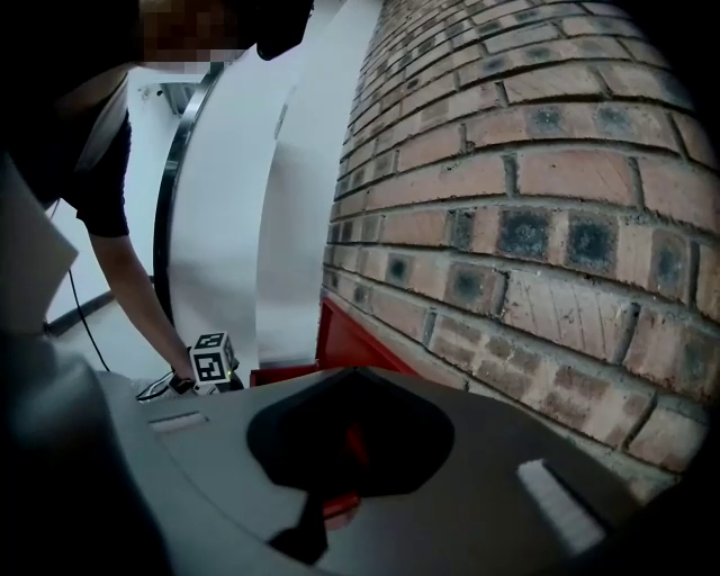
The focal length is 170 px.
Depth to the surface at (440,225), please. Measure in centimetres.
18.6 centimetres from the camera.
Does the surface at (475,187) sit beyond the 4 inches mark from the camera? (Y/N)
Y
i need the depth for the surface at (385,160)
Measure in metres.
The surface at (385,160) sits about 0.268 metres away.
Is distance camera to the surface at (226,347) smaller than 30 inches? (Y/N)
Y
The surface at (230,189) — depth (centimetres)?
Its depth is about 43.3 centimetres.
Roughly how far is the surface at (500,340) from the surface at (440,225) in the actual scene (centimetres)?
About 14.0 centimetres.
